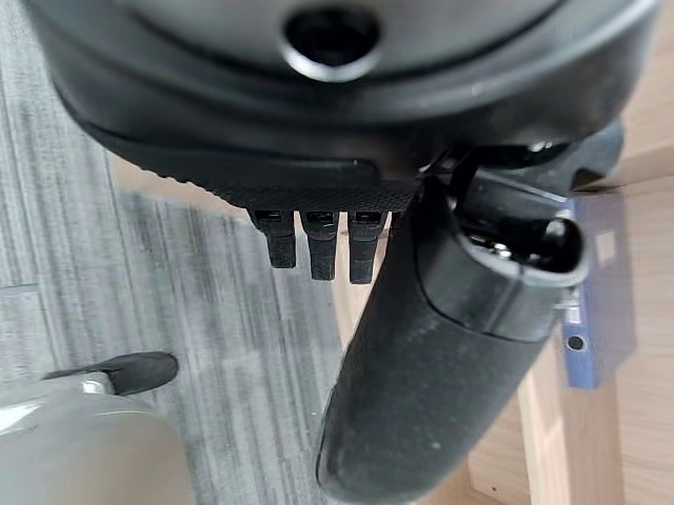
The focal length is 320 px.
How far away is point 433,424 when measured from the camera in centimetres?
7.3

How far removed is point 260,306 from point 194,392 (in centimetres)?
19.2

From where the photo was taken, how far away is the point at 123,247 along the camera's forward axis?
1.752 feet

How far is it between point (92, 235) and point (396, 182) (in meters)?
0.615

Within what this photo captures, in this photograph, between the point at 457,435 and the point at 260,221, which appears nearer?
the point at 457,435

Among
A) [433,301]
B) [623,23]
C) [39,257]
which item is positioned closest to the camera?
[623,23]

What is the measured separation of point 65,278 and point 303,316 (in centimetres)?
41.1

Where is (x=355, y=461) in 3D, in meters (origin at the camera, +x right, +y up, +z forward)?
(0.001, -0.051, 0.083)

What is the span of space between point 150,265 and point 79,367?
0.605ft

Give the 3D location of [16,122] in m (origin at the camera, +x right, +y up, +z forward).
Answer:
(-0.500, 0.211, 0.465)

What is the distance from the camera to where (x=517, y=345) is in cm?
6.2

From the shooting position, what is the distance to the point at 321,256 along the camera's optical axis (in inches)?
6.76

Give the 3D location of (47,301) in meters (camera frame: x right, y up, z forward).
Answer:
(-0.460, -0.056, 0.481)

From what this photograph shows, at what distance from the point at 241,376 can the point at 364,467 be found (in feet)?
2.019

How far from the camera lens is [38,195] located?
0.479 metres

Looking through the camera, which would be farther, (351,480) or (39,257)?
(39,257)

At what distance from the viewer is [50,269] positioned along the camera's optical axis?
19.04 inches

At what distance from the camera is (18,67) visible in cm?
46.7

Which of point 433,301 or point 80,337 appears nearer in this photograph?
point 433,301

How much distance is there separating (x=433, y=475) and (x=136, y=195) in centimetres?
63.0

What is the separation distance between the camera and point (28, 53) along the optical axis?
1.553ft

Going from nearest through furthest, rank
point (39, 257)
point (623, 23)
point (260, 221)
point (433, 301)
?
point (623, 23), point (433, 301), point (260, 221), point (39, 257)

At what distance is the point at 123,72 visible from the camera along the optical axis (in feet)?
0.143
